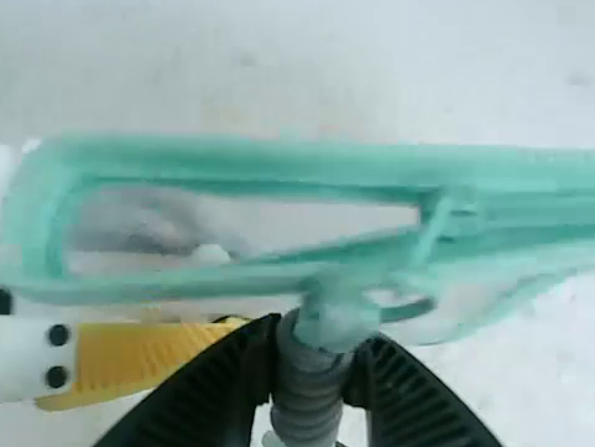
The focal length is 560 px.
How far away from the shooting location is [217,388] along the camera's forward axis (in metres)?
0.104

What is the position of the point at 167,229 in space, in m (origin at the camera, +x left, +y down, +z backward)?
(0.075, 0.004, -0.326)

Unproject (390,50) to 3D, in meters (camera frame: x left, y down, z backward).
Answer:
(-0.059, -0.109, -0.354)

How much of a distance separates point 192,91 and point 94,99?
54 millimetres

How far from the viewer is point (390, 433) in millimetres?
93

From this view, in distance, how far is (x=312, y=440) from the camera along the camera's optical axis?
13.1 centimetres

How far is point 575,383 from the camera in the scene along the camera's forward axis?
32.5 centimetres

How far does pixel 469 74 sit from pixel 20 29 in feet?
0.879

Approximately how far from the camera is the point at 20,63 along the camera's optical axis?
12.76 inches

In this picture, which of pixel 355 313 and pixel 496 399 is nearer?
pixel 355 313

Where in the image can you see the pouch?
(293, 212)

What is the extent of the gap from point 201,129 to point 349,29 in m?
0.114

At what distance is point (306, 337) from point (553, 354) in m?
0.268

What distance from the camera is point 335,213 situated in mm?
337

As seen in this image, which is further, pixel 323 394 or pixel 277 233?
pixel 277 233

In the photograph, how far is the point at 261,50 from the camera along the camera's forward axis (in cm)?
34.4

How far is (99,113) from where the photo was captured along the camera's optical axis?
1.062ft
